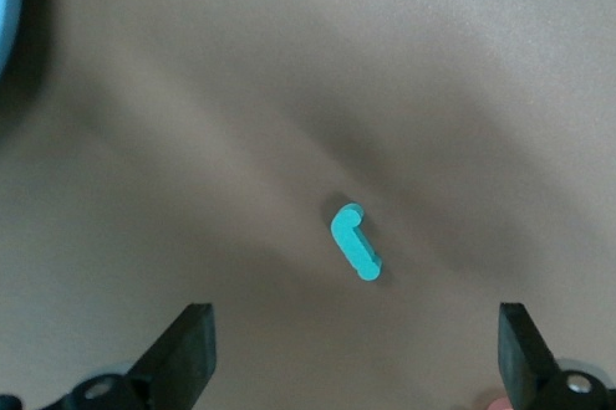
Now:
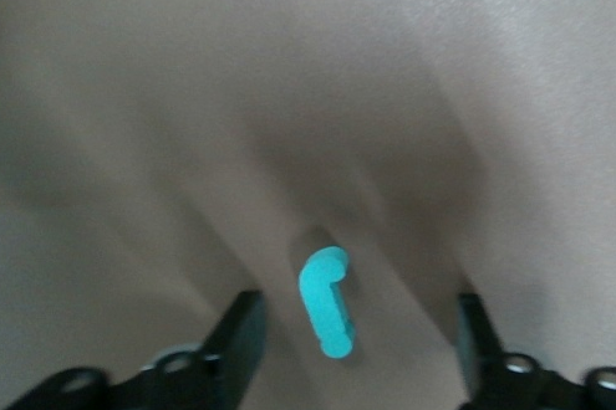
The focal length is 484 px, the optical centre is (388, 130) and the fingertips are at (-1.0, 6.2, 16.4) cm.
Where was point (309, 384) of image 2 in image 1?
[349, 298]
